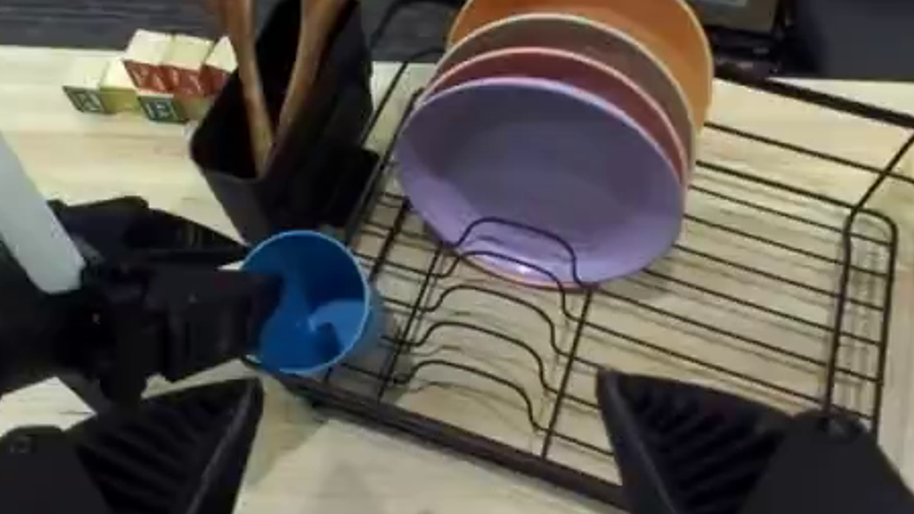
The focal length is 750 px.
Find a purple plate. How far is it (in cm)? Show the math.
Pixel: (525, 156)
Opposite edges: (410, 120), (672, 242)
Span in pixels = √((672 - 410)² + (242 - 120)²) = 289 px
True span ≈ 17.1 cm
Depth = focal length · true span / span in pixels = 750 · 17.1 / 289 = 44.4 cm
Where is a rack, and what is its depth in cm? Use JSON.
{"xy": [757, 317], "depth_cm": 52.0}
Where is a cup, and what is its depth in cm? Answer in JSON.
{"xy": [325, 321], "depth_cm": 46.6}
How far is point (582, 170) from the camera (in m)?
0.45
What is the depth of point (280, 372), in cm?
41.9
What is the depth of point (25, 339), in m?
0.29
